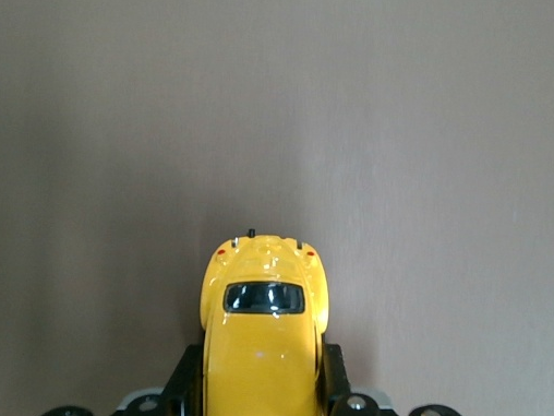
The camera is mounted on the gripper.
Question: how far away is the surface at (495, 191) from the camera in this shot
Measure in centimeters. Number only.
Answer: 16.8

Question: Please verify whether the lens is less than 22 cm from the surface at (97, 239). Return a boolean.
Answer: True

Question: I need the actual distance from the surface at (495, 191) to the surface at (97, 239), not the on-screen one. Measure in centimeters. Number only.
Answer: 15.9

